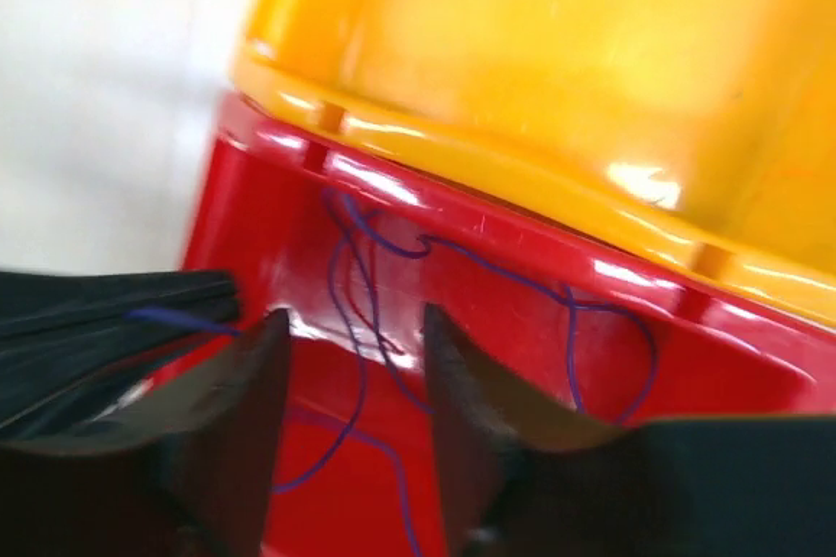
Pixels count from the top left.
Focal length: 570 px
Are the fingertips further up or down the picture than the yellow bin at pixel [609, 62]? down
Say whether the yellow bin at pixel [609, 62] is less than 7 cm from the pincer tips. no
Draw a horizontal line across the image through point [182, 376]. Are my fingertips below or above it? above
